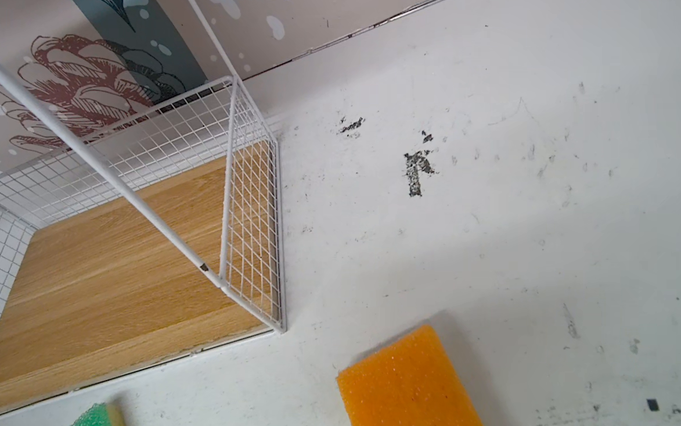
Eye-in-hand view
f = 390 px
Operator: Depth estimate for the spot at (391, 351), please.
Robot: I'd say 0.236 m.
Operator: Compute the depth of the spot at (498, 74) in camera coordinates.
Robot: I'd estimate 0.364 m.
Operator: depth check: the spot at (59, 421) beyond the spot at (242, 301)? (yes/no)
Robot: Yes.
Operator: Find the distance between the spot at (227, 394) and the camera.
Robot: The camera is 0.280 m from the spot at (227, 394).
